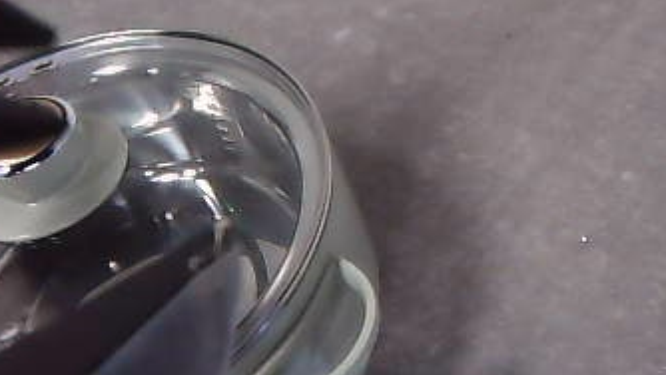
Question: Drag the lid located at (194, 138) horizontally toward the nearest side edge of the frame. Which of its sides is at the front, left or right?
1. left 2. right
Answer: 1

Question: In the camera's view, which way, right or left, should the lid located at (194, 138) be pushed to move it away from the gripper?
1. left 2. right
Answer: 1

